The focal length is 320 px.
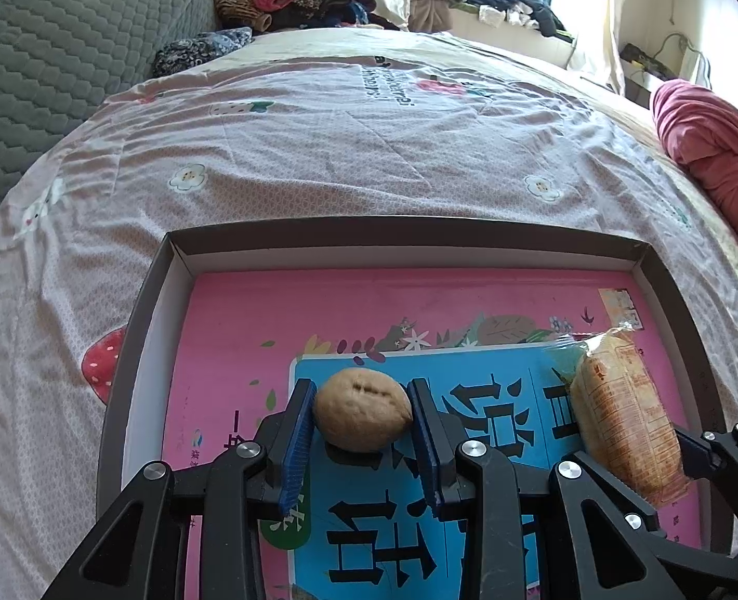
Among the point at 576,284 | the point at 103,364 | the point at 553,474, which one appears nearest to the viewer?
the point at 553,474

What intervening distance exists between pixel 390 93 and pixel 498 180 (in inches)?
7.57

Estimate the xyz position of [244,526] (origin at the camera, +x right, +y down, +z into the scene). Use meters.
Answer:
(-0.023, 0.041, 0.045)

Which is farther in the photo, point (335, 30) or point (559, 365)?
point (335, 30)

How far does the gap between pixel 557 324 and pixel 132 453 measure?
208 millimetres

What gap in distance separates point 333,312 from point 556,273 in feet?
0.436

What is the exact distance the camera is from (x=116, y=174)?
0.701 feet

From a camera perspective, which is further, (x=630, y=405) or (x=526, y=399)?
(x=526, y=399)

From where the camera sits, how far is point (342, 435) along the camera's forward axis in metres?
0.092

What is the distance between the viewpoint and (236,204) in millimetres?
186

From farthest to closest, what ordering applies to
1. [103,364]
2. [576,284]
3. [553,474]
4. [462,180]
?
[462,180] → [576,284] → [103,364] → [553,474]

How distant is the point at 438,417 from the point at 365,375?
29 mm

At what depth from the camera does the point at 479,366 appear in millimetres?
135

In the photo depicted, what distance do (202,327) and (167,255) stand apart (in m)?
0.041

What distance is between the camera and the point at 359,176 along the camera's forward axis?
0.203 metres

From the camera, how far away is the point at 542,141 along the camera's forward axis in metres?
0.266

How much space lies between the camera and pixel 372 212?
0.588 ft

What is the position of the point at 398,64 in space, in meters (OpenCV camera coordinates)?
(0.049, -0.383, 0.418)

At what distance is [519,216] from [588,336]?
0.297ft

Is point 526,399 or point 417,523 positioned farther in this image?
point 526,399

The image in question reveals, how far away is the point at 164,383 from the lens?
0.120m

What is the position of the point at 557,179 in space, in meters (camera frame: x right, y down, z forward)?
(0.159, -0.102, 0.223)

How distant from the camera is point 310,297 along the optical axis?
152 mm
